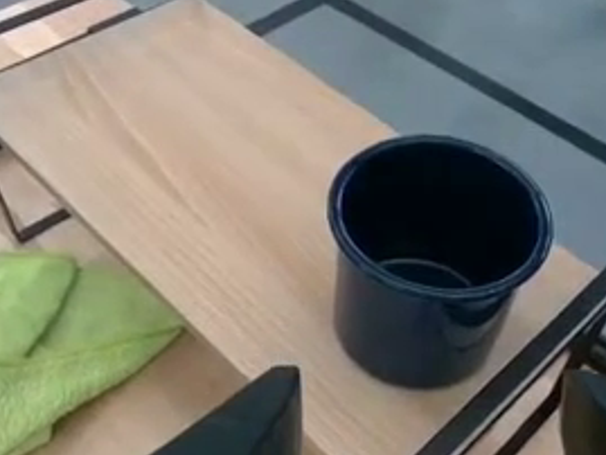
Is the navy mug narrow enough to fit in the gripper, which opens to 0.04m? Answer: no
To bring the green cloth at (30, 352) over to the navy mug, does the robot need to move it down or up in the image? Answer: up
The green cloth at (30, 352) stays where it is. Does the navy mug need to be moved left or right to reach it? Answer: left
